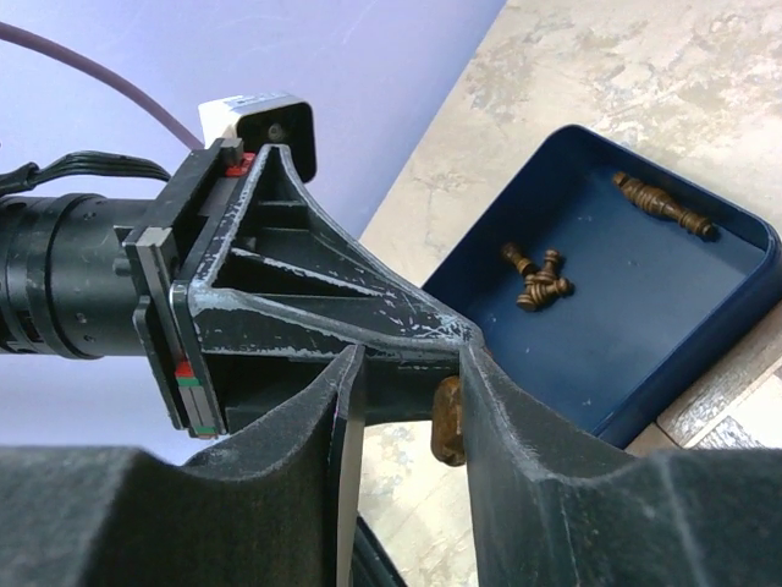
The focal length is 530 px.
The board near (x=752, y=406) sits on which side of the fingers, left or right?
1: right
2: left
1: right
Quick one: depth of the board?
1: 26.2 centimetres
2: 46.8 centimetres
1: 26.2 centimetres
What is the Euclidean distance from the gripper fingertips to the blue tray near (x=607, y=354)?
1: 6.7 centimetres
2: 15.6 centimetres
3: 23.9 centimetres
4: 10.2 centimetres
3: 23.9 centimetres
